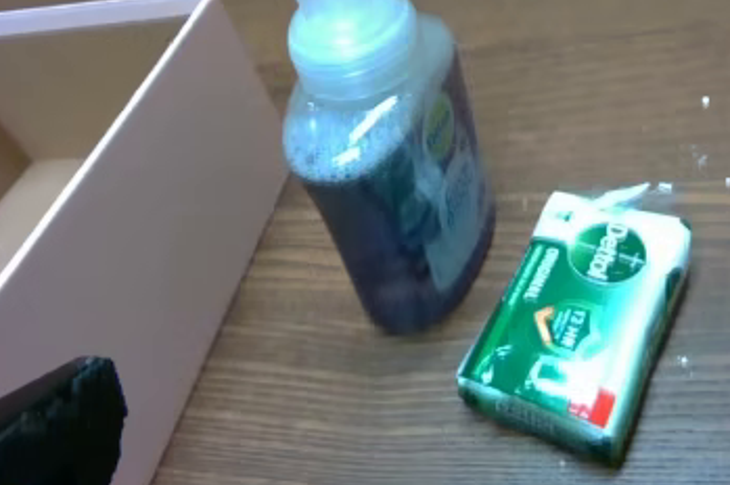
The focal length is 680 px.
Prompt: What forward distance along the approach axis separates the fingertips from the bottle?
[a] 12.6 cm [b] 7.4 cm
Response: a

Prompt: What forward distance along the approach axis separates the fingertips from the green soap bar?
[a] 14.2 cm [b] 9.8 cm
Response: b

Prompt: With a tolerance of 5 cm, is the gripper pointed at the bottle?
[a] Yes [b] No
Response: a

Prompt: You're trying to reach the green soap bar. Move left or right?
[a] left [b] right
Response: b

